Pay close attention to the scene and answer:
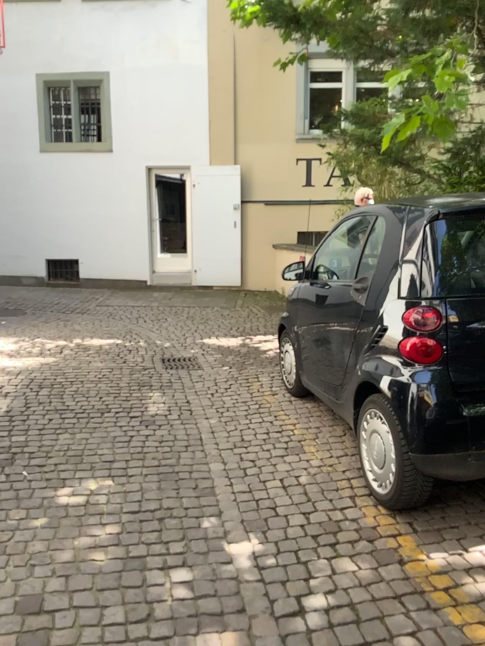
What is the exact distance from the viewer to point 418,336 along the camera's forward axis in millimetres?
2724

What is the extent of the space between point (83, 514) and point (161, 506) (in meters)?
0.39

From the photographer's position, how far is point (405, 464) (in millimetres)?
2749

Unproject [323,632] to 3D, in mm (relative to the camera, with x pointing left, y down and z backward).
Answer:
(-288, 1094, -2099)

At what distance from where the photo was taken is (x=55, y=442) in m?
3.74

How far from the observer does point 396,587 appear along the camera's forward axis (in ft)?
7.64

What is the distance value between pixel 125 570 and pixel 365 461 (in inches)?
53.0

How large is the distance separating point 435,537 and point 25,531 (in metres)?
1.86

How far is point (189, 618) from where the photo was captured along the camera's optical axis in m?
2.17

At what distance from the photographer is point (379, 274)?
3.14 metres

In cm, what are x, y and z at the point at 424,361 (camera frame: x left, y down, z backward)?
(-82, 17, -267)

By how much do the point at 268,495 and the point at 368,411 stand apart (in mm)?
694

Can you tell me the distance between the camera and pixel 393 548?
8.49 ft

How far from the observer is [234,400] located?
4.65m

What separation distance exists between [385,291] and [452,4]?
7.93 ft

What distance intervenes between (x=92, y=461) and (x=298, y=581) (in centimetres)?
158

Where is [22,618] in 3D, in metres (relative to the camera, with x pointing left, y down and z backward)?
(0.79, 1.06, -2.12)

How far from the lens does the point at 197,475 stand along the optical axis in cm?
335
